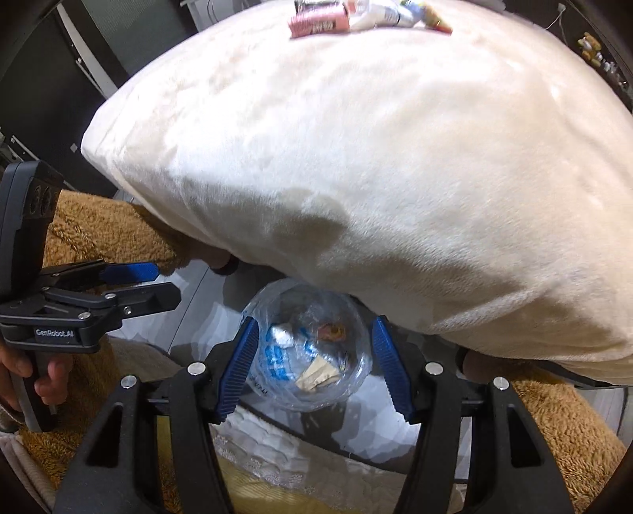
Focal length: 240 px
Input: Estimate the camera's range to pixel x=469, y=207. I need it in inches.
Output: 4.1 in
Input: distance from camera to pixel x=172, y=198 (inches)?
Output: 8.5 in
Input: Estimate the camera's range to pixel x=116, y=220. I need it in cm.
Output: 27.1 cm
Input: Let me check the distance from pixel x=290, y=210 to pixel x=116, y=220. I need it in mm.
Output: 306 mm
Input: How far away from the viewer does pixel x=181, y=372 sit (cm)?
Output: 6.9 cm
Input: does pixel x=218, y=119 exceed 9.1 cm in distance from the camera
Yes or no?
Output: yes
